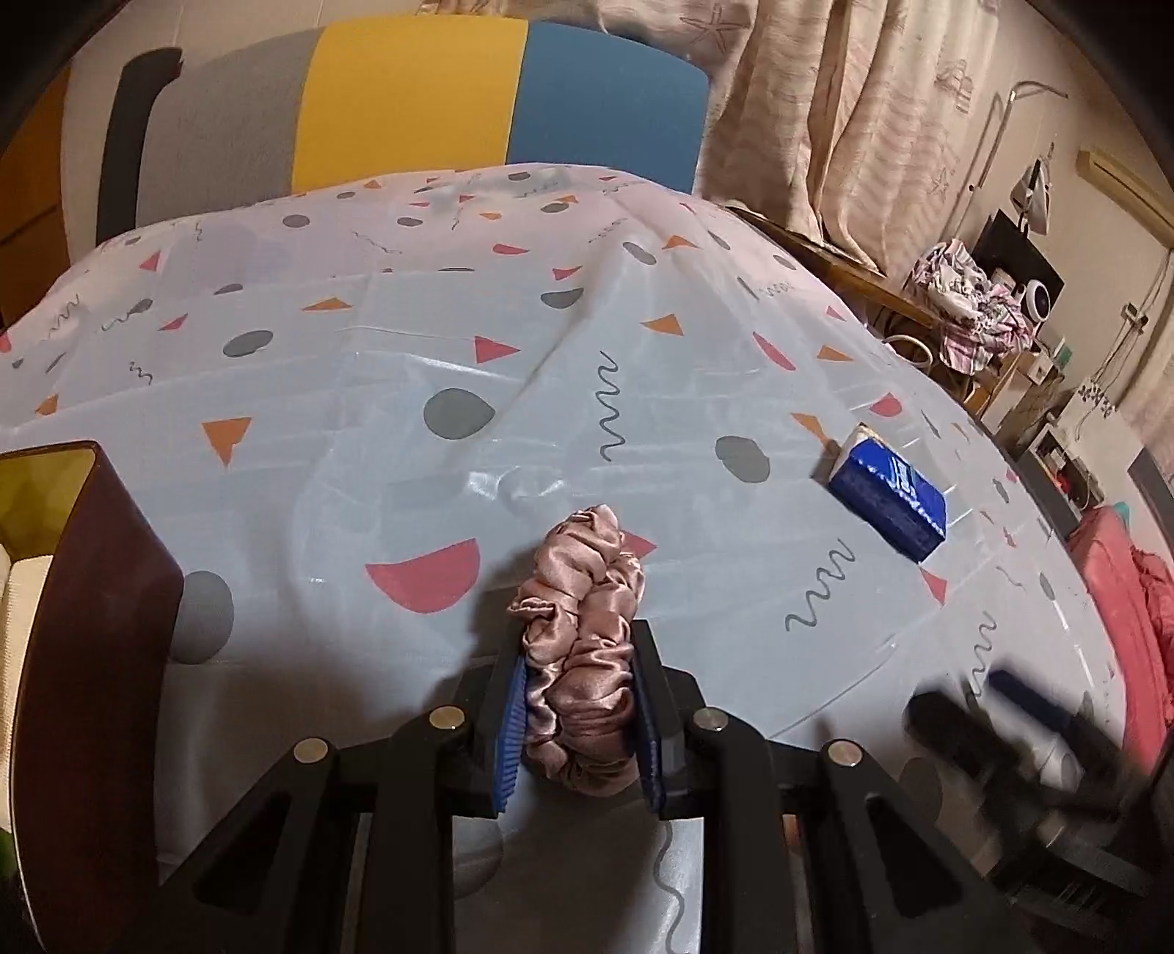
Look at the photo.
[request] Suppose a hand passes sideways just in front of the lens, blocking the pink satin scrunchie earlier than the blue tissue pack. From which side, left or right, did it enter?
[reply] left
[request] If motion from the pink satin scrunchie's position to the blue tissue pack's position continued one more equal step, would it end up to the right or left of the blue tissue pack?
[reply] right
